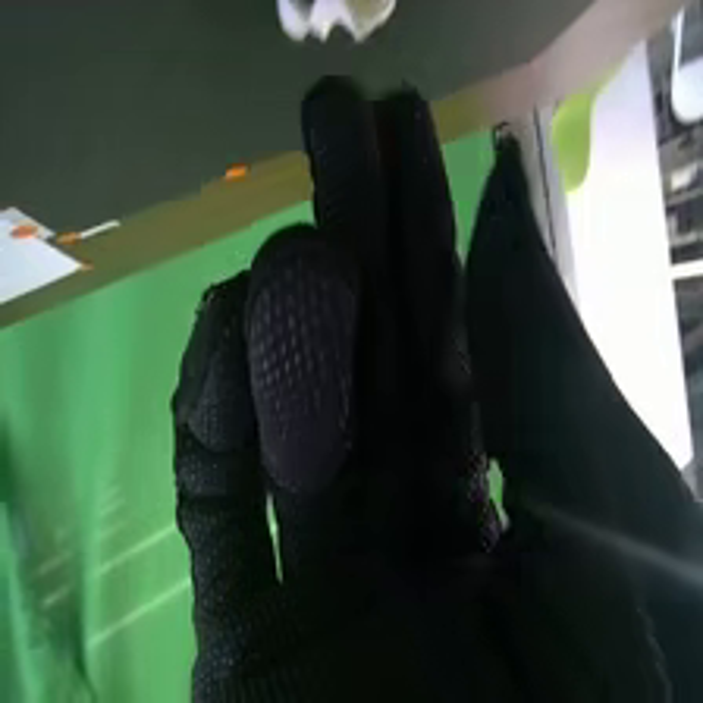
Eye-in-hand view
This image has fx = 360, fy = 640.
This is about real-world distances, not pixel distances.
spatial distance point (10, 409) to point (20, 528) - 192 mm.
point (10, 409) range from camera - 993 mm.
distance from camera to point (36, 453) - 1012 mm.
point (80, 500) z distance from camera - 1047 mm.
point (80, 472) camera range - 1047 mm.
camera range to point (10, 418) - 993 mm.
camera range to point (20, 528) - 996 mm.
